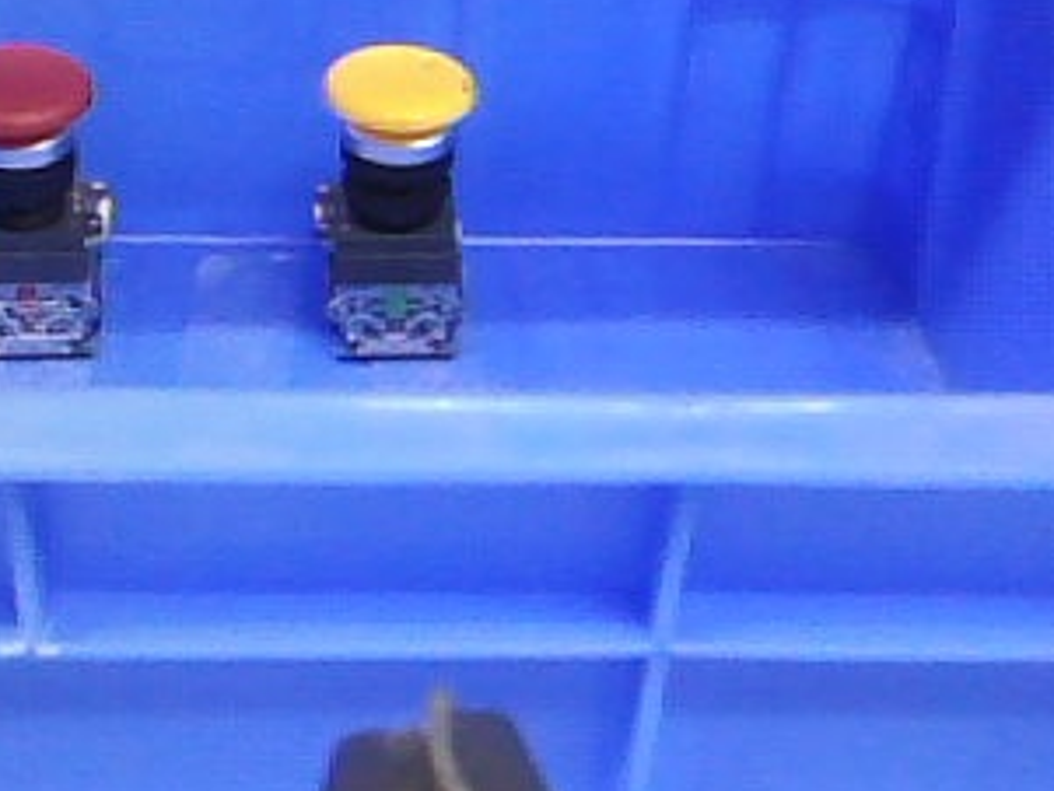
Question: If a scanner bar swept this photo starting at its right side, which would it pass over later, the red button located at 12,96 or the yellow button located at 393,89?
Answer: the red button

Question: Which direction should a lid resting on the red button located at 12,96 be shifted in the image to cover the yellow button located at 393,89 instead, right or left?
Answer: right

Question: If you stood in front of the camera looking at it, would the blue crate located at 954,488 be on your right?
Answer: no

